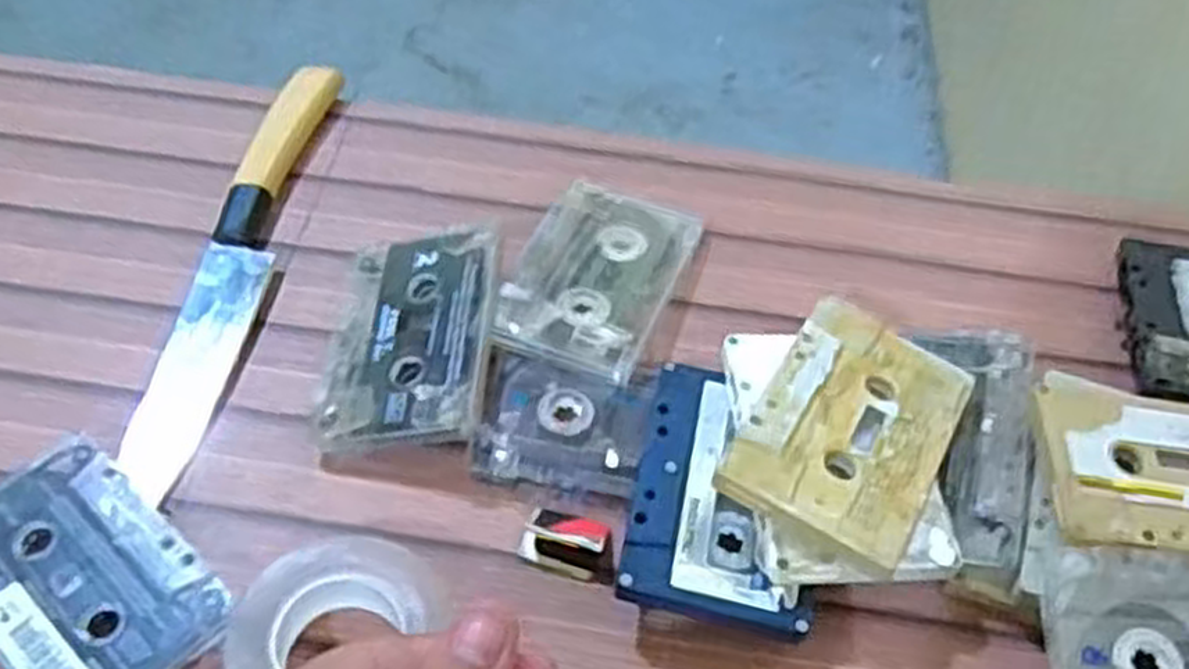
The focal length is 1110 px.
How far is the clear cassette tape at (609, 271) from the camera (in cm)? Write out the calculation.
Edge pixels: (632, 196), (550, 360)
Actual size ≈ 7.6 cm
Apparent size = √((632 - 550)² + (360 - 196)²) = 183 px
Depth = focal length · actual size / apparent size = 1110 · 7.6 / 183 = 46.1 cm
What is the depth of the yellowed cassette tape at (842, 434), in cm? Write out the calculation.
Edge pixels: (919, 347), (801, 542)
Actual size ≈ 7.8 cm
Apparent size = √((919 - 801)² + (542 - 347)²) = 228 px
Depth = focal length · actual size / apparent size = 1110 · 7.8 / 228 = 38.0 cm
